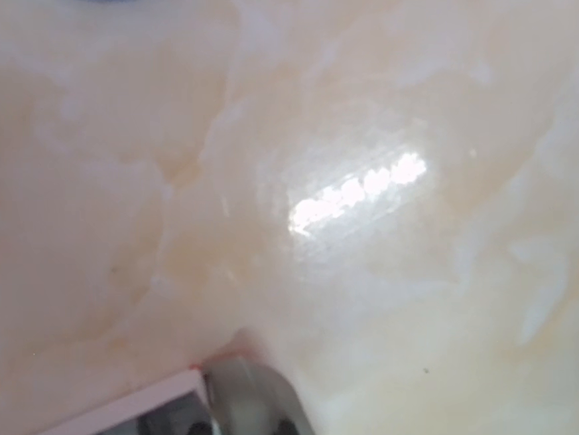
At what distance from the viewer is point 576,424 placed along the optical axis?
12.8cm

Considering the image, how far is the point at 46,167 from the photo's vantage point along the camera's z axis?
0.067 m

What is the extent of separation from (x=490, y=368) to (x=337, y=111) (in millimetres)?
72

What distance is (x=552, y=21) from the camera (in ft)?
0.264

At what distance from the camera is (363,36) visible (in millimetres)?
73

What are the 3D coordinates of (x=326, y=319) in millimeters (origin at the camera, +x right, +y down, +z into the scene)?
(7, 19, 94)

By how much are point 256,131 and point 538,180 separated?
5.8 cm

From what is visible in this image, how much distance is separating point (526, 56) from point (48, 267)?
90mm

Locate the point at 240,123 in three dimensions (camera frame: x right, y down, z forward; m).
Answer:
(-0.009, -0.015, 0.073)

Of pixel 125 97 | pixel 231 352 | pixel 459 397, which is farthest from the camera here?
pixel 459 397

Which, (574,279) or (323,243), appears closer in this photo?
(323,243)

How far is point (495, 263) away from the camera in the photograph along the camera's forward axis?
0.325 feet

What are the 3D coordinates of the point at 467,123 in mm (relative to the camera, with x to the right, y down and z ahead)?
(31, -16, 84)

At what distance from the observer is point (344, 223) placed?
0.281 ft

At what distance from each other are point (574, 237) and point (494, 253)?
18 millimetres

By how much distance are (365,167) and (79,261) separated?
0.053 metres

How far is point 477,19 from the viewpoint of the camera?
0.077 meters

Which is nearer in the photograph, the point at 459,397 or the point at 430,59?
the point at 430,59

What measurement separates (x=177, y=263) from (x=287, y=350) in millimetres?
30

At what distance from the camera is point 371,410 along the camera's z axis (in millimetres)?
108

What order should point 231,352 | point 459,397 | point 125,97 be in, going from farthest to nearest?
point 459,397, point 231,352, point 125,97

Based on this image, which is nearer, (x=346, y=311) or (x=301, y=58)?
(x=301, y=58)

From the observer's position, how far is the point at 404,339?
0.101 m
